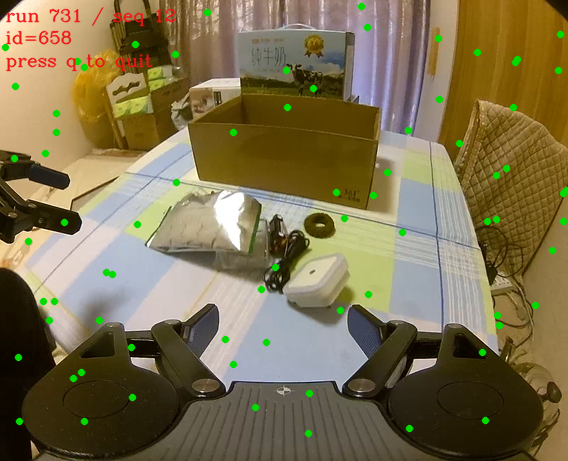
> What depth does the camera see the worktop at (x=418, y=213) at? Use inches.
17.0
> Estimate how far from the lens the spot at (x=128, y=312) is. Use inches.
11.6
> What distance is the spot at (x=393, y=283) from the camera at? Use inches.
12.9
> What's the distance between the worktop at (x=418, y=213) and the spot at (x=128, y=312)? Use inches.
19.2
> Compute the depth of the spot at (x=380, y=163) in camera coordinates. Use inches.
22.0
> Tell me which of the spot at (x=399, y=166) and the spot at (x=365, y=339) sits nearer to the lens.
spot at (x=365, y=339)
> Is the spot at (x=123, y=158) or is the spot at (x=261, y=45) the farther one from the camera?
spot at (x=123, y=158)
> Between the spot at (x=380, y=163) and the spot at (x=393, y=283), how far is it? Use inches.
13.4
